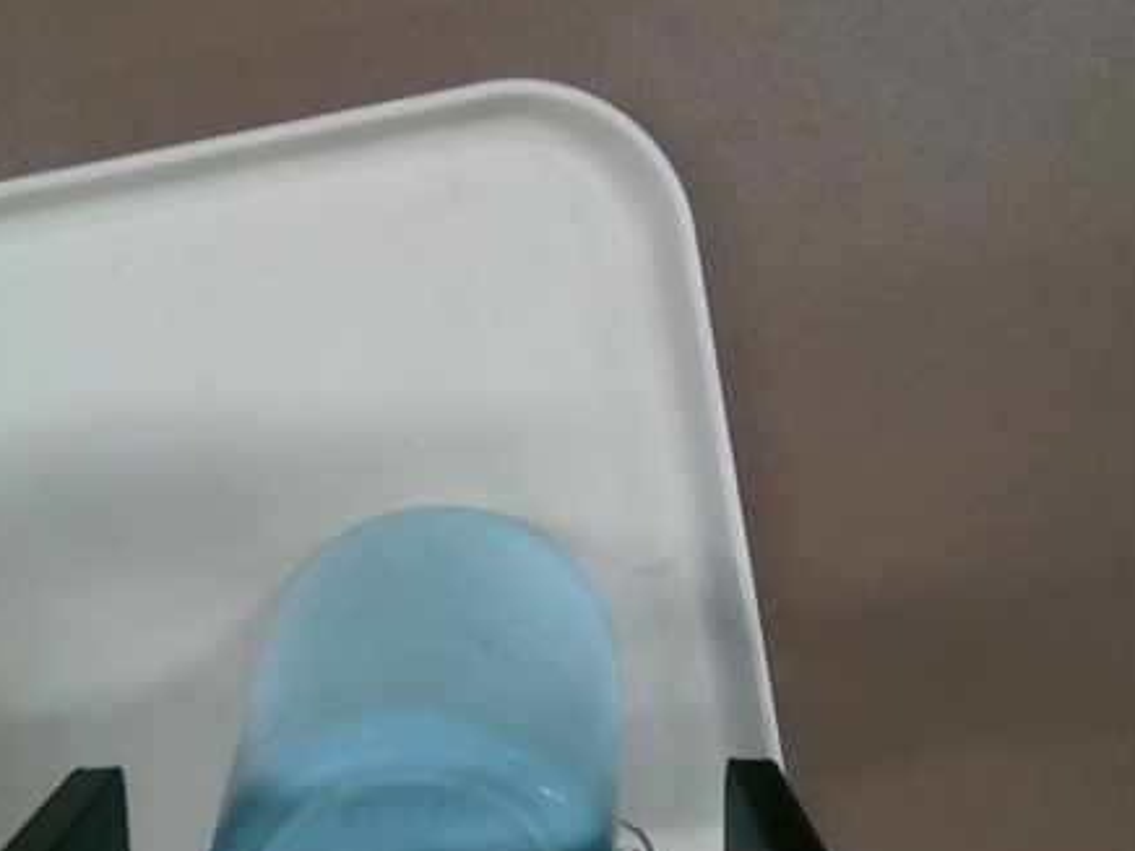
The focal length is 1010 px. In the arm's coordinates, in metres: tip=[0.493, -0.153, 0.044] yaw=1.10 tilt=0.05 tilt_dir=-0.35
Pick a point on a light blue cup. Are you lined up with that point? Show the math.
Light blue cup: at (415, 839)
Spot straight below the gripper: (431, 783)
Gap right in the image: about 0.000 m
Gap up in the image: about 0.013 m (measured in the arm's xy plane; from this camera angle, the point appears below the landing spot)
Image right, in the arm's axes = (cos(yaw), sin(yaw)) = (cos(1.10), sin(1.10)) = (0.454, 0.891)
Image up, in the arm's axes = (-sin(yaw), cos(yaw)) = (-0.891, 0.454)
Move = gap right * image right + gap up * image up = 0.000 * (0.454, 0.891) + 0.013 * (-0.891, 0.454) = (-0.012, 0.006) m
Target = tip + move = (0.493, -0.153) + (-0.012, 0.006) = (0.481, -0.147) m
Length of the move = sqrt((-0.012)^2 + 0.006^2) = 0.013 m
Lined up (within 0.02 m)? 0.013 < 0.02, so yes
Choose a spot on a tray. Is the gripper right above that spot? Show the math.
Tray: at (9, 448)
Spot straight below the gripper: (431, 783)
Gap right in the image: about -0.088 m
Gap up in the image: about 0.048 m
Image right, in the arm's axes = (cos(yaw), sin(yaw)) = (cos(1.10), sin(1.10)) = (0.454, 0.891)
Image up, in the arm's axes = (-sin(yaw), cos(yaw)) = (-0.891, 0.454)
Move = gap right * image right + gap up * image up = -0.088 * (0.454, 0.891) + 0.048 * (-0.891, 0.454) = (-0.083, -0.057) m
Target = tip + move = (0.493, -0.153) + (-0.083, -0.057) = (0.410, -0.210) m
Length of the move = sqrt((-0.083)^2 + (-0.057)^2) = 0.101 m
Lined up (within 0.02 m)? 0.101 >= 0.02, so no
